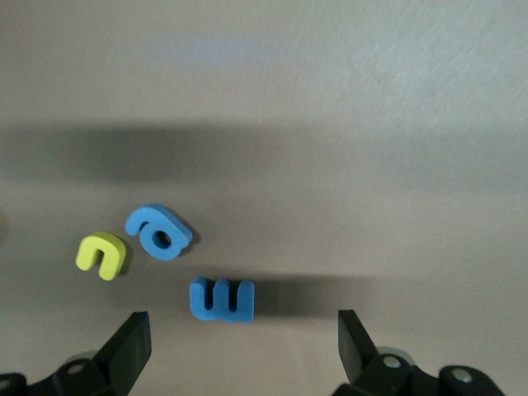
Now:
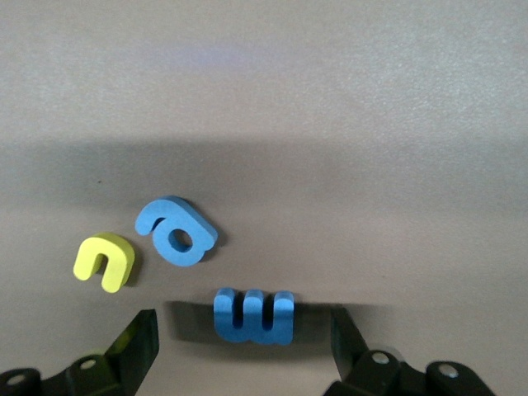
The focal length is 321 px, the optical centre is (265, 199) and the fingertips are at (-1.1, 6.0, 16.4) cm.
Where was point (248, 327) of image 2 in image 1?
[217, 309]
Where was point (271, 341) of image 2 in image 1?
[235, 320]
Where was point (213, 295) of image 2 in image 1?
[188, 282]
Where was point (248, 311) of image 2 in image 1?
[217, 296]
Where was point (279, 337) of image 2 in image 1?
[242, 317]
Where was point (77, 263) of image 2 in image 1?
[78, 256]
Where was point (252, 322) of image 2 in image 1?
[221, 304]
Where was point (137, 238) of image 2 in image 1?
[127, 237]
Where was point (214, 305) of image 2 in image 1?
[190, 291]
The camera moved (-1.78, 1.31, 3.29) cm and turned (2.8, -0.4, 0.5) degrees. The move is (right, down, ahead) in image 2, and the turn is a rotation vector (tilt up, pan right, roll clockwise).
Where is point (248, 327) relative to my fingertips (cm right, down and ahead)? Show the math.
In image 1: (217, 309)
Lens distortion: small
With the camera's turn undone = (217, 309) rotated by (-2.8, 0.4, -0.5) degrees = (219, 327)
Disparity in x = 219 - 248 = -29 px
Pixels from centre = 219 - 265 = -46 px
Depth = (focal length * move right - pixels from centre * move ahead) / disparity = (321 * (-1.78) - (-46) * 3.29) / (-29) = (-571.38 - (-151.34)) / (-29) = -420.04 / (-29) = 14.5 cm
Right of the camera = (x - centre x) * depth / focal length = (248 - 265) * 14.5 / 321 = -0.8 cm
Down from the camera = (y - centre y) * depth / focal length = (327 - 199) * 14.5 / 321 = 5.8 cm
From the fingertips = (right, down, depth) - fingertips = (-0.8, 5.8, 14.5) - (-1.1, 6.0, 16.4) = (0.3, -0.2, -1.9) cm
Would closing now pinch that exact spot? yes
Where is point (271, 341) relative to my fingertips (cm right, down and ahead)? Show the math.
In image 1: (235, 320)
Lens distortion: small
With the camera's turn undone = (235, 320) rotated by (-2.8, 0.4, -0.5) degrees = (238, 338)
Disparity in x = 238 - 271 = -33 px
Pixels from centre = 238 - 265 = -27 px
Depth = (focal length * move right - pixels from centre * move ahead) / disparity = (321 * (-1.78) - (-27) * 3.29) / (-33) = (-571.38 - (-88.83)) / (-33) = -482.55 / (-33) = 14.6 cm
Right of the camera ≈ 0.2 cm
Down from the camera ≈ 6.6 cm
From the fingertips = (right, down, depth) - fingertips = (0.2, 6.6, 14.6) - (-1.1, 6.0, 16.4) = (1.3, 0.6, -1.8) cm
Would closing now pinch that exact spot? yes
